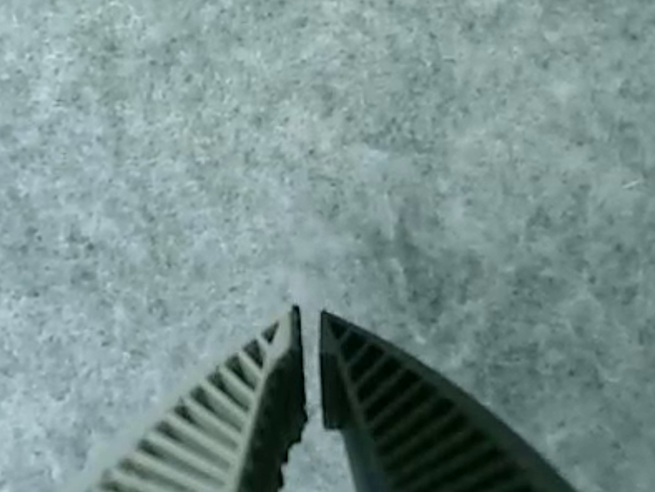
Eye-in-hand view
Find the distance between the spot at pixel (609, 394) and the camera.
156 mm
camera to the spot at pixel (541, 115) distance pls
161 mm
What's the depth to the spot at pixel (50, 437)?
184 mm
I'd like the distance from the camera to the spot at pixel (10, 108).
189 mm
